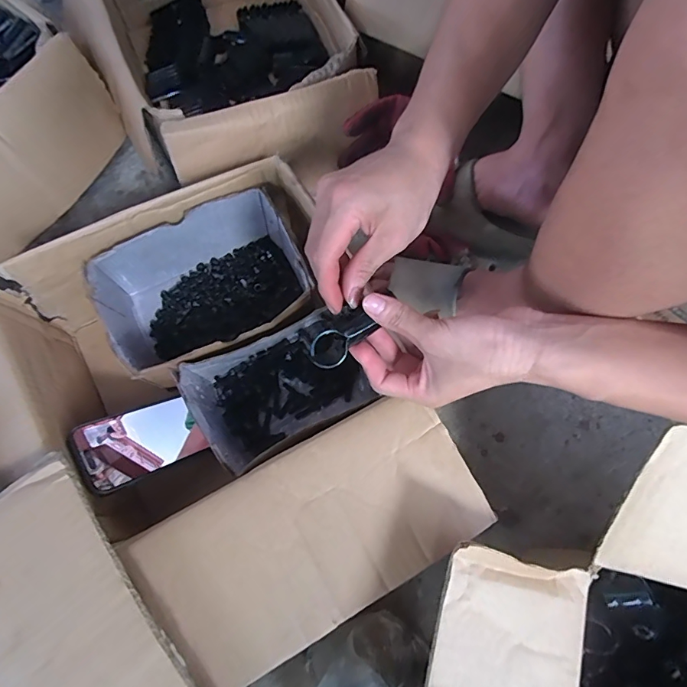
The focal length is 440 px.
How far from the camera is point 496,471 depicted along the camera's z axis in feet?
1.694

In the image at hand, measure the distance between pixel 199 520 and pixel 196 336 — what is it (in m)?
0.230

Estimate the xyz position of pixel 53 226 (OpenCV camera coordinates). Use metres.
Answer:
(-0.390, -0.158, 0.595)

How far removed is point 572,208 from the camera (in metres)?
0.250

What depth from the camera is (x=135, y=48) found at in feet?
2.272

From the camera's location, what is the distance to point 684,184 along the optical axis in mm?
189

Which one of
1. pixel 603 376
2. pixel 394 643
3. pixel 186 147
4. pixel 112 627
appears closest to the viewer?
pixel 603 376

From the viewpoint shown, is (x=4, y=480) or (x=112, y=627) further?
(x=4, y=480)

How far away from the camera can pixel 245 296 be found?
0.545 metres

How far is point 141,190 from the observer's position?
2.042ft

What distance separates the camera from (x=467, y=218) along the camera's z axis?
1.778ft

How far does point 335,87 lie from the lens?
0.517 m

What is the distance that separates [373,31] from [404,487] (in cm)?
55.1

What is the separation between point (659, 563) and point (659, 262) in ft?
0.875

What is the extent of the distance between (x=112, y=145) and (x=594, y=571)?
759 mm

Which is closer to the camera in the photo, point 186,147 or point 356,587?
point 356,587

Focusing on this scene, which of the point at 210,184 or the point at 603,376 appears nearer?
the point at 603,376

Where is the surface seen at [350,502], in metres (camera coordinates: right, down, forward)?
(0.006, 0.132, 0.368)

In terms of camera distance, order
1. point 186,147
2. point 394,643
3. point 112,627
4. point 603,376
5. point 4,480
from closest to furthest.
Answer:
1. point 603,376
2. point 112,627
3. point 4,480
4. point 394,643
5. point 186,147

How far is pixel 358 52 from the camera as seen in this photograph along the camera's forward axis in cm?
55.2

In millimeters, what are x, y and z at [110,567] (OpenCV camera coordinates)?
(-171, 164, 323)

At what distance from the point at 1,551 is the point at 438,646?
33.0cm

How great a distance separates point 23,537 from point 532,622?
388 millimetres
